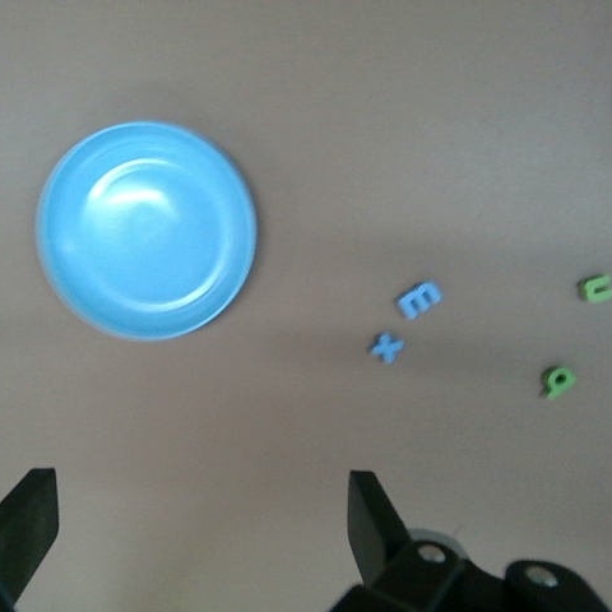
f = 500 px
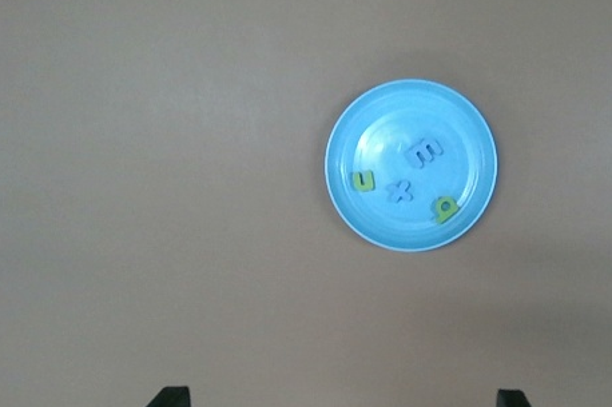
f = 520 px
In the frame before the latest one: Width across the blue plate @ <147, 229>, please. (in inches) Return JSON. {"value_in": 8.0}
